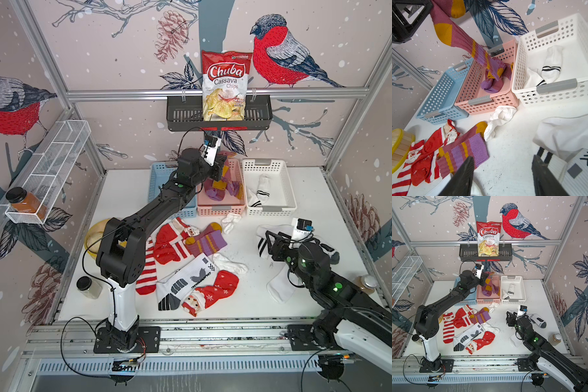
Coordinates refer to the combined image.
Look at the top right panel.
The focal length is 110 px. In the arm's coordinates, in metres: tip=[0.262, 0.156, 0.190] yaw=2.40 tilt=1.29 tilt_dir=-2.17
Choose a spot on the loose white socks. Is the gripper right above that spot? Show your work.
Loose white socks: pixel (584, 133)
Spot straight below the gripper: (543, 194)
Error right in the picture ≈ 0.105 m
Error up in the picture ≈ 0.085 m
Picture right, in the arm's axes = (cos(yaw), sin(yaw)) = (cos(2.40), sin(2.40)) = (-0.737, 0.675)
Picture up, in the arm's axes = (-sin(yaw), cos(yaw)) = (-0.675, -0.737)
Move = error right × picture right + error up × picture up = 0.105 × (-0.737, 0.675) + 0.085 × (-0.675, -0.737) = (-0.135, 0.008) m
Target = tip + move = (0.262, 0.156) + (-0.135, 0.008) = (0.127, 0.164) m
Distance to move = √((-0.135)² + 0.008²) = 0.135 m
Lined up (within 0.02 m)? 0.135 ≥ 0.02, so no
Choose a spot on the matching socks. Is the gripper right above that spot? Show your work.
Matching socks: pixel (493, 84)
Spot straight below the gripper: (543, 194)
Error right in the picture ≈ -0.111 m
Error up in the picture ≈ 0.324 m
Picture right, in the arm's axes = (cos(yaw), sin(yaw)) = (cos(2.40), sin(2.40)) = (-0.737, 0.675)
Picture up, in the arm's axes = (-sin(yaw), cos(yaw)) = (-0.675, -0.737)
Move = error right × picture right + error up × picture up = -0.111 × (-0.737, 0.675) + 0.324 × (-0.675, -0.737) = (-0.137, -0.314) m
Target = tip + move = (0.262, 0.156) + (-0.137, -0.314) = (0.125, -0.158) m
Distance to move = √((-0.137)² + (-0.314)²) = 0.343 m
Lined up (within 0.02 m)? 0.343 ≥ 0.02, so no
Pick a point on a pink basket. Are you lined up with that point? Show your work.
Pink basket: pixel (497, 103)
Spot straight below the gripper: (543, 194)
Error right in the picture ≈ -0.084 m
Error up in the picture ≈ 0.209 m
Picture right, in the arm's axes = (cos(yaw), sin(yaw)) = (cos(2.40), sin(2.40)) = (-0.737, 0.675)
Picture up, in the arm's axes = (-sin(yaw), cos(yaw)) = (-0.675, -0.737)
Move = error right × picture right + error up × picture up = -0.084 × (-0.737, 0.675) + 0.209 × (-0.675, -0.737) = (-0.079, -0.211) m
Target = tip + move = (0.262, 0.156) + (-0.079, -0.211) = (0.183, -0.055) m
Distance to move = √((-0.079)² + (-0.211)²) = 0.225 m
Lined up (within 0.02 m)? 0.225 ≥ 0.02, so no
